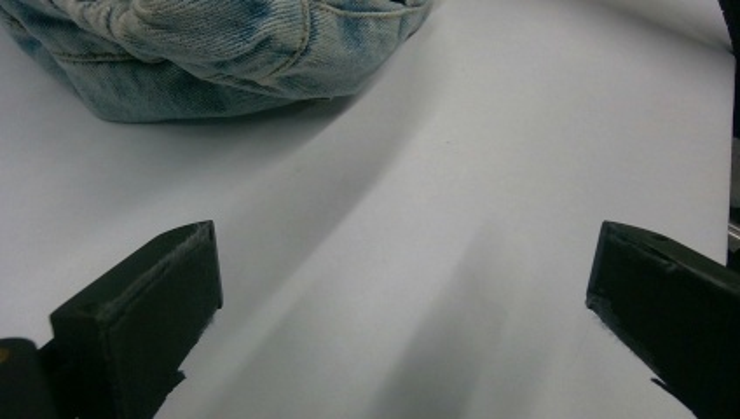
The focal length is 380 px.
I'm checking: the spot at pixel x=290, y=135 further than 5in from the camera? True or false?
true
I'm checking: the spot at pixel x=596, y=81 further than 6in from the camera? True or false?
true
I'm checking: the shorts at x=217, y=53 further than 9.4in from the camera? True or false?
false
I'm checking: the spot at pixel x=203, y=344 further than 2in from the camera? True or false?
true
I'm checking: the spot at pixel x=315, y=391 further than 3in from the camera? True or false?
true
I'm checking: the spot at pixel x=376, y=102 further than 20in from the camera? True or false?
false
